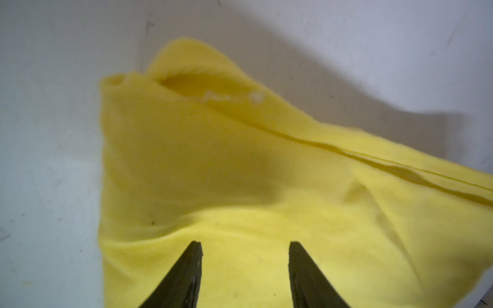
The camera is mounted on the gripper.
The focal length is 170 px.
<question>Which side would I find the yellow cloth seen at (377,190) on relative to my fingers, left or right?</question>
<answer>Right.</answer>
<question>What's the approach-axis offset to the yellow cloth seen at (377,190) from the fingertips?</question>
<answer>Approx. 1.8in.</answer>
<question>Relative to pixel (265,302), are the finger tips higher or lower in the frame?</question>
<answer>Higher.</answer>
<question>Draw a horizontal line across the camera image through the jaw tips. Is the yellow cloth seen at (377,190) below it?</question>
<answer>No.</answer>
